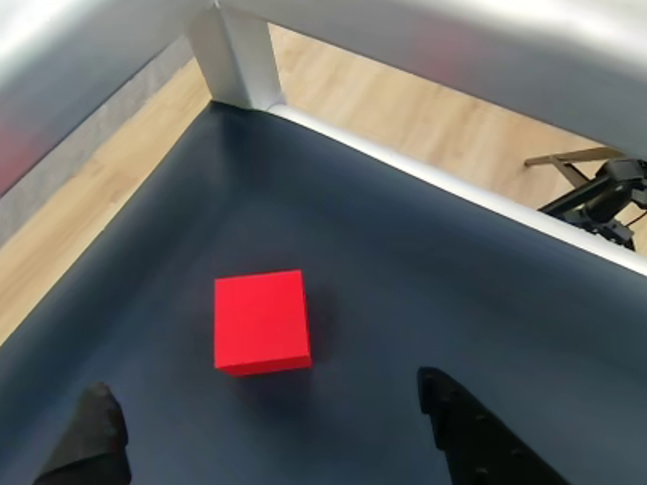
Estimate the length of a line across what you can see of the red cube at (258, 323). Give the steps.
True span ≈ 3.0 cm
Opposite edges: (213, 329), (307, 318)
Span in pixels = √((307 − 213)² + (329 − 318)²) = 95 px
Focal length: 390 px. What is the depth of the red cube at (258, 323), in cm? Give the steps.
Depth = focal length × true span ÷ span in pixels = 390 × 3.0 ÷ 95 = 12.3 cm
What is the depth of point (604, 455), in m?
0.138
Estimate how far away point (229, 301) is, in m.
0.131
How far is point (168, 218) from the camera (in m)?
0.176
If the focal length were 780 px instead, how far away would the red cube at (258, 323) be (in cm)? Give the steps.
Depth = focal length × true span ÷ span in pixels = 780 × 3.0 ÷ 95 = 24.6 cm
